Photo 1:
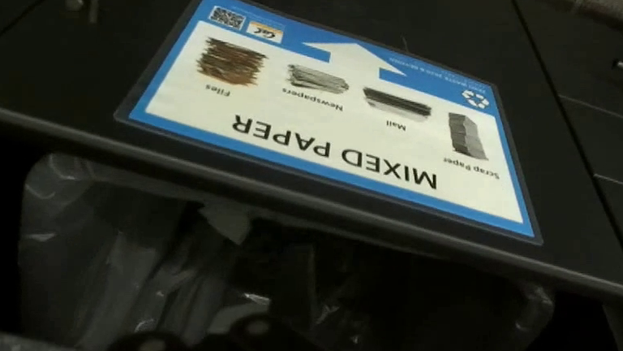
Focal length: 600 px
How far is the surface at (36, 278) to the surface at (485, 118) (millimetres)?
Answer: ~384 millimetres
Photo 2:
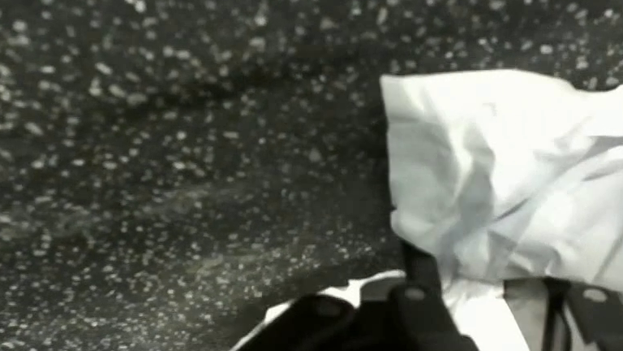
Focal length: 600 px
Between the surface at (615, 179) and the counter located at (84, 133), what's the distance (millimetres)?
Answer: ~126 millimetres
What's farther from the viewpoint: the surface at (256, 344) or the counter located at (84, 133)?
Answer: The counter located at (84, 133)
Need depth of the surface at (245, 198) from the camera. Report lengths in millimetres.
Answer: ~155 millimetres
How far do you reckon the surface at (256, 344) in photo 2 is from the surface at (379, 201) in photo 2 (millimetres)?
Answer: ~65 millimetres
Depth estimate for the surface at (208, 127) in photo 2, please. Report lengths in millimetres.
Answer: ~134 millimetres
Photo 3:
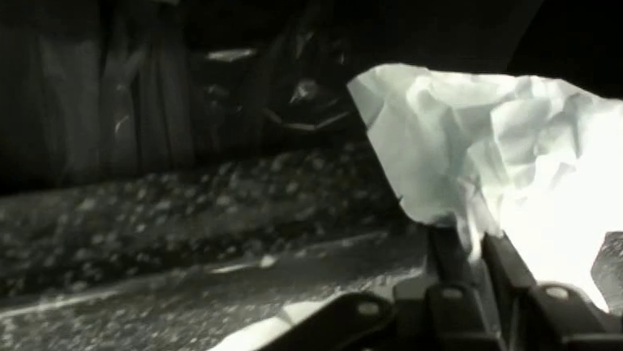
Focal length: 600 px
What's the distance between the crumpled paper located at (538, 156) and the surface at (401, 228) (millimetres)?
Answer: ~46 millimetres
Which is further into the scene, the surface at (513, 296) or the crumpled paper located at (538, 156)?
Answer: The crumpled paper located at (538, 156)
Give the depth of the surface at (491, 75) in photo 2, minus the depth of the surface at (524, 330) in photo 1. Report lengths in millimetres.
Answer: -319 millimetres
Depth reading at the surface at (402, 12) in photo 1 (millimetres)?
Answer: ~648 millimetres
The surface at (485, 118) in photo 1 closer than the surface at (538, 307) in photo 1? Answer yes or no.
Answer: No
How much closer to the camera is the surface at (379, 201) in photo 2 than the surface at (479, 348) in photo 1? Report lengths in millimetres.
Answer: 325 millimetres
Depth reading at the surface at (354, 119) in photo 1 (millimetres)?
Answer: ~448 millimetres
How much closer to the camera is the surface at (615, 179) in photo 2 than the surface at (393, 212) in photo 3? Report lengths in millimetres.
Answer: 38 millimetres
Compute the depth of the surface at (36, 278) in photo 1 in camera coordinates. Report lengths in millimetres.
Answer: ~464 millimetres
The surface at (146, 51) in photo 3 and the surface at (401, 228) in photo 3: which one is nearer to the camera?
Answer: The surface at (401, 228) in photo 3
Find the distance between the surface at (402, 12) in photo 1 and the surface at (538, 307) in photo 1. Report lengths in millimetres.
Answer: ~359 millimetres
